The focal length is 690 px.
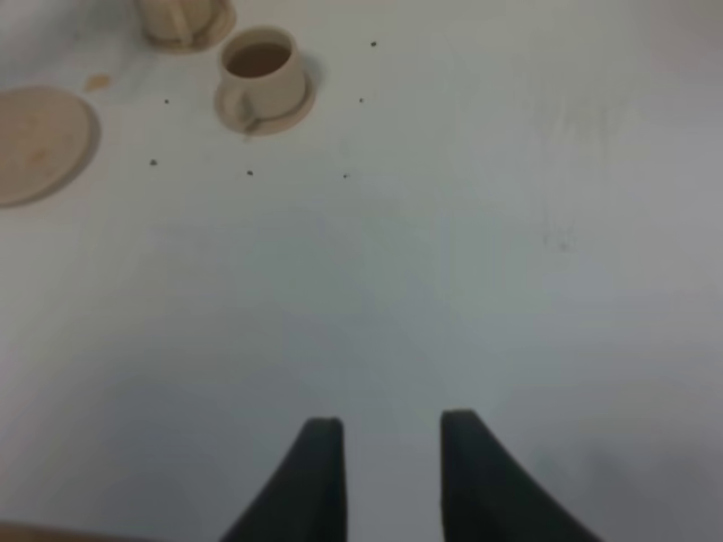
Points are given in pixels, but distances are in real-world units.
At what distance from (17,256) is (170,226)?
0.312ft

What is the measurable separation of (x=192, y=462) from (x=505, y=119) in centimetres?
29.0

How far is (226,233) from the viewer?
1.409 ft

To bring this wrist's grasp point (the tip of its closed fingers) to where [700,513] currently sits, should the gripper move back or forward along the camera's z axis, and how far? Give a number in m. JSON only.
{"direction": "back", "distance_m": 0.032}

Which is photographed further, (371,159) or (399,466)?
(371,159)

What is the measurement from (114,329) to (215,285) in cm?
6.2

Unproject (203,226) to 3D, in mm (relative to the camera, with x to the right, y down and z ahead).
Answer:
(-101, -29, 434)

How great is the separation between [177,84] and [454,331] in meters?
0.281

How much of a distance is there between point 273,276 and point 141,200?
0.111 meters

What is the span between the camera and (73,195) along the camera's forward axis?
0.455 meters

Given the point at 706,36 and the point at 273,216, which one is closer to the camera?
the point at 273,216

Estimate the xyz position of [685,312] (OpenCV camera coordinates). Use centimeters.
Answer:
(17.3, 2.2, 37.5)

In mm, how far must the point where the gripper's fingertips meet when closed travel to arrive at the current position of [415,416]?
240

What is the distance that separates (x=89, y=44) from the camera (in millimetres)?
535

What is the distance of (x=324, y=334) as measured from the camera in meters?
0.385

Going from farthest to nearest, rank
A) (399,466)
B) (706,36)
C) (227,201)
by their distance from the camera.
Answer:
(706,36) > (227,201) > (399,466)

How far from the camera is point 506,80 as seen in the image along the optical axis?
0.480 m

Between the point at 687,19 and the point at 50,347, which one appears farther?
the point at 687,19

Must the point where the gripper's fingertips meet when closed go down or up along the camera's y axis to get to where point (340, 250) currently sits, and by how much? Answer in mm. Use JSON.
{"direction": "up", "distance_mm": 43}

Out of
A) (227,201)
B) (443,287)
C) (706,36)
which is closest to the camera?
(443,287)

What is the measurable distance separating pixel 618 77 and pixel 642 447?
0.424 meters

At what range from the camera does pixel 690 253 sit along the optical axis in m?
0.395

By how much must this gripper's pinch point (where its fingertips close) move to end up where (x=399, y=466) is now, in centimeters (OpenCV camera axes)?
(1.5, 6.7, 22.1)

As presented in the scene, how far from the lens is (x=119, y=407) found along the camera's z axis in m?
0.373

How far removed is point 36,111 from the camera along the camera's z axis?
484 millimetres

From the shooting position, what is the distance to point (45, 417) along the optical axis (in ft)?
1.224

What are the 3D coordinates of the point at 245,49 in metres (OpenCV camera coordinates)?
(-0.080, -0.151, 0.470)
